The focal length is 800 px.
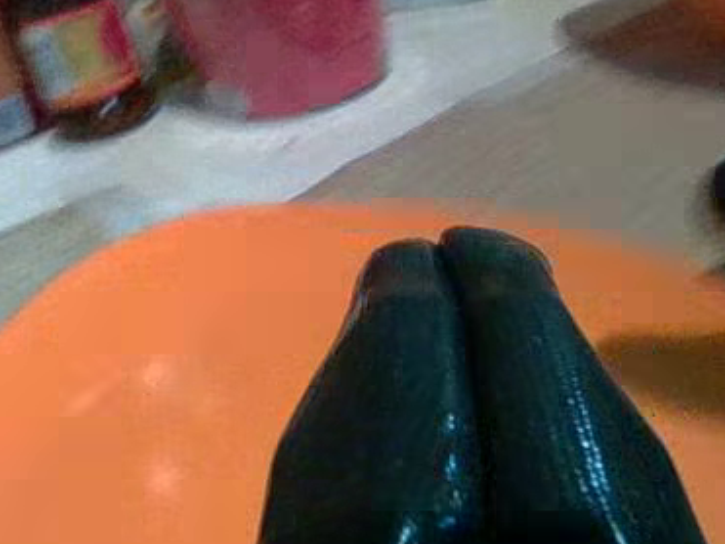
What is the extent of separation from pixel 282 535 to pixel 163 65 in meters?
0.43

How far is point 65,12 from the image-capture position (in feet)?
1.27

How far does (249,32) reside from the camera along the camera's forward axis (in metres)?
0.37

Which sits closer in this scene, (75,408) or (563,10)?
(75,408)

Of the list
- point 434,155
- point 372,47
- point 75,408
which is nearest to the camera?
point 75,408

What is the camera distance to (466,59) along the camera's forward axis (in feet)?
1.36

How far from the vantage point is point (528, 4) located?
46.4cm

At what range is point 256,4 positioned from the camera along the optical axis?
1.173 ft

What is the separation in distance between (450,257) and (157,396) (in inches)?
5.95

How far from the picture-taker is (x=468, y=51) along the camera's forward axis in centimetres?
42.3

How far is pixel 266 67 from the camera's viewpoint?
37.8 centimetres

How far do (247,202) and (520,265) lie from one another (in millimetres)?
255

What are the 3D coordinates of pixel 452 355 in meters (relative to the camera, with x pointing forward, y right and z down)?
(0.071, 0.008, 0.007)

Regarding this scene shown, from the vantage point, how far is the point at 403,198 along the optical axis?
0.30 meters

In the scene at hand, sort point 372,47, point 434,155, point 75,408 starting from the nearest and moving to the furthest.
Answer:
point 75,408 < point 434,155 < point 372,47

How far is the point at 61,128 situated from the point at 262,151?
12.5 centimetres

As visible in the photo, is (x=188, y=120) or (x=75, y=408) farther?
(x=188, y=120)

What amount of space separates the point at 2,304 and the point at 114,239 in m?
0.05

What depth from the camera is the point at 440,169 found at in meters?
0.32

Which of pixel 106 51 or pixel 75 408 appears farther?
pixel 106 51

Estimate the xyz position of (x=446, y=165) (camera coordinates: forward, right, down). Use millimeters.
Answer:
(319, 34, -43)

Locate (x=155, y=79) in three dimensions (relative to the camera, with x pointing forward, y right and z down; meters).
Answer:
(0.447, -0.118, -0.110)
